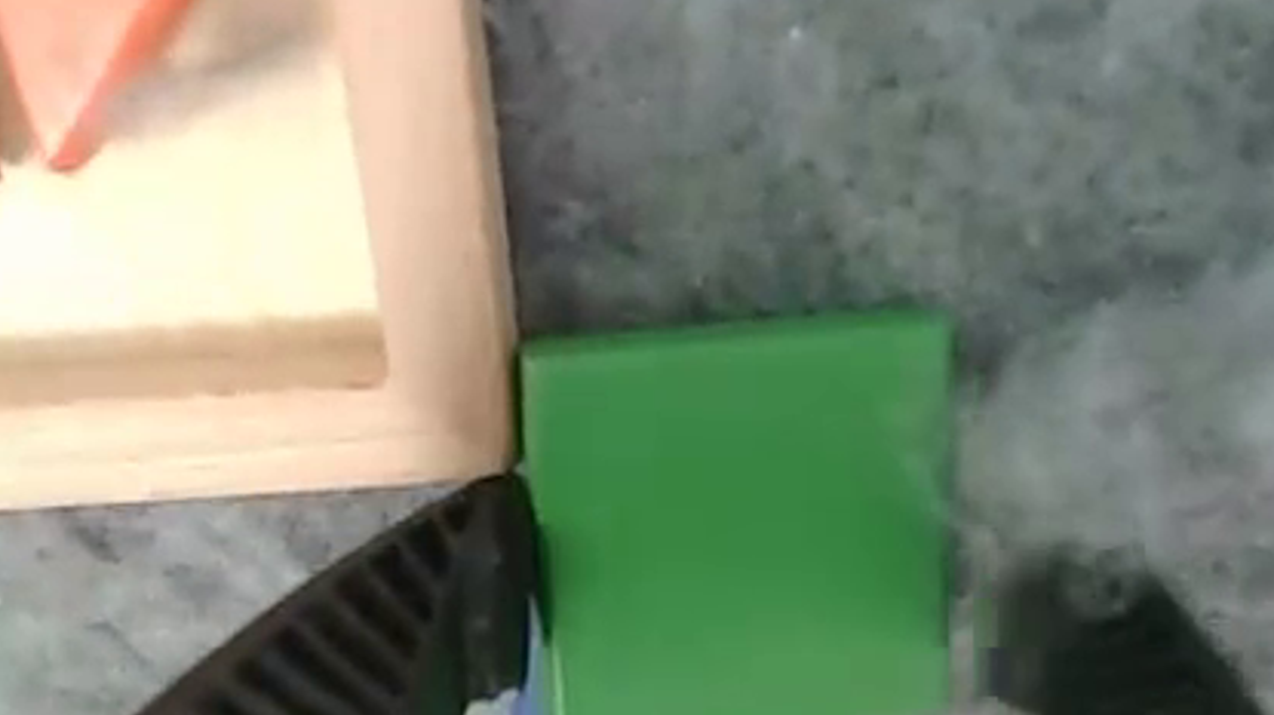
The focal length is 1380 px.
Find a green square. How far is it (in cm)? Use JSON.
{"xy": [738, 480], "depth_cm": 11.7}
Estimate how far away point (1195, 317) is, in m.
0.120
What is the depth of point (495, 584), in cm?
11.1
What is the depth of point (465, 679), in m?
0.111
